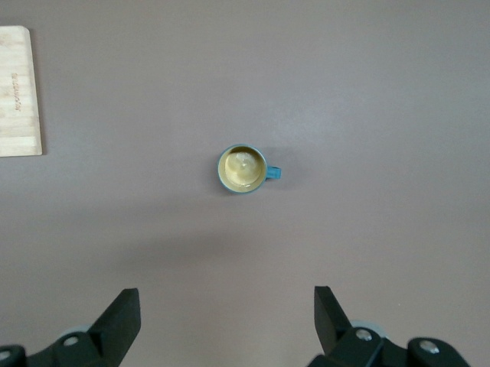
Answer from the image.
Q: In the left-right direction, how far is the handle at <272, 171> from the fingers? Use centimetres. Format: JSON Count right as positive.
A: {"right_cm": 6.3}
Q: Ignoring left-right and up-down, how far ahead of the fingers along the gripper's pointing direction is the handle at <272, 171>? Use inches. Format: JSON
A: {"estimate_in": 15.5}
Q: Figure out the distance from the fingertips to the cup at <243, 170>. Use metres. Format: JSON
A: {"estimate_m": 0.415}
